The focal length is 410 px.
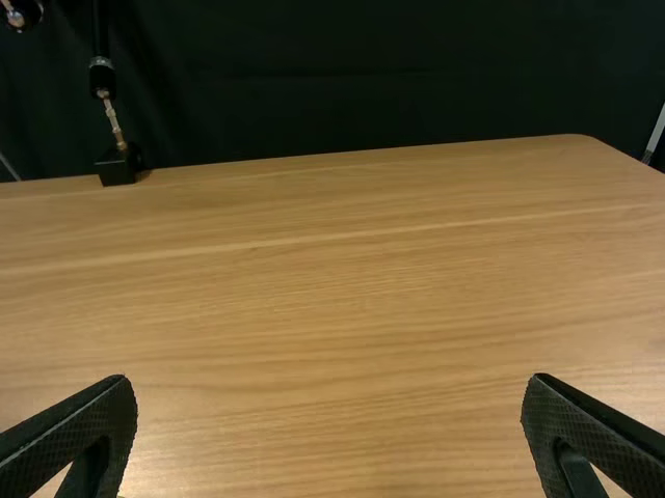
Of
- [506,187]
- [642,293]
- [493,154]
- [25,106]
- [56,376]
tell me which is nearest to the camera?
[56,376]

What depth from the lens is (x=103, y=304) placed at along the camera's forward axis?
0.352 metres

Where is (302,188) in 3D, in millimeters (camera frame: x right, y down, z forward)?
(-30, -81, 523)

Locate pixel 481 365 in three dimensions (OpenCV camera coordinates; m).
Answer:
(0.108, 0.080, 0.279)

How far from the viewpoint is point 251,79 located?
0.648 m

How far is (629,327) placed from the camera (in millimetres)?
301

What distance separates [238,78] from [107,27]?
0.626ft

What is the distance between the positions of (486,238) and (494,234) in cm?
1.1

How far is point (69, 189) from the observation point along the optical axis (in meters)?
0.559

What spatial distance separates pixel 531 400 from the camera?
9.0 cm

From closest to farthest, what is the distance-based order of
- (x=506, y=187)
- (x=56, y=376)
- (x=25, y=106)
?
1. (x=56, y=376)
2. (x=506, y=187)
3. (x=25, y=106)

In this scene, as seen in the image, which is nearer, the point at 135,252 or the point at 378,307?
the point at 378,307

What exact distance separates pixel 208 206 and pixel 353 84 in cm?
33.6

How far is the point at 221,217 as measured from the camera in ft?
1.540

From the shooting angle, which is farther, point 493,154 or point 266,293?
point 493,154

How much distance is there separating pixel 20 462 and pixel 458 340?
0.920ft

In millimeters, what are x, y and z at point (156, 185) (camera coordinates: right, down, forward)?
(-233, -91, 554)

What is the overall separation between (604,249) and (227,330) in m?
0.359

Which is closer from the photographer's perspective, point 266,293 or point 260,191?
point 266,293

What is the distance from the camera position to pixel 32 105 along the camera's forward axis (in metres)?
0.631

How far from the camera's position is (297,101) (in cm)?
67.1

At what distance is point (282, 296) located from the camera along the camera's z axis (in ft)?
1.151

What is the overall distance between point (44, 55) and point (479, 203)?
65.4 cm
